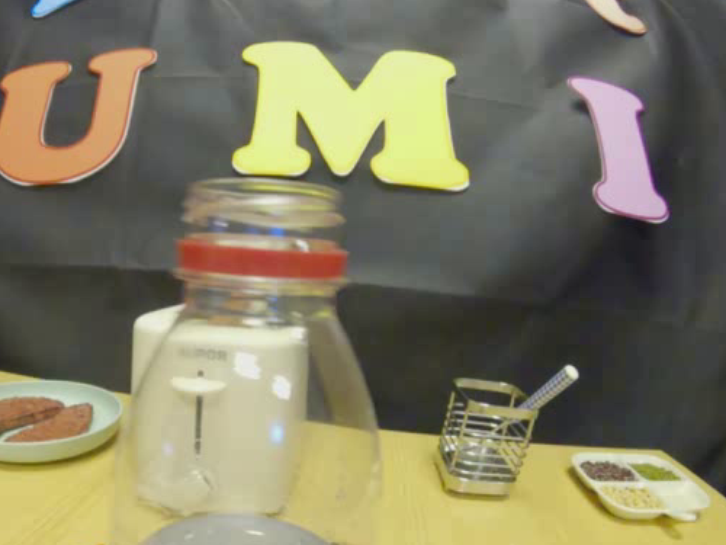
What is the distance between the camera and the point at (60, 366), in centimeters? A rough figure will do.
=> approx. 63 centimeters
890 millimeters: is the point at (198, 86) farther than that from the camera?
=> no
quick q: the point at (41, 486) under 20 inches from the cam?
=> yes
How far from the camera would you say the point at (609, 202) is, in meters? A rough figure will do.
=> approx. 0.69 meters
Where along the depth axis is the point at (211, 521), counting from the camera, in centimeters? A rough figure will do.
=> approx. 7 centimeters
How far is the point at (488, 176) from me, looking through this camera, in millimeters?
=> approx. 690 millimeters
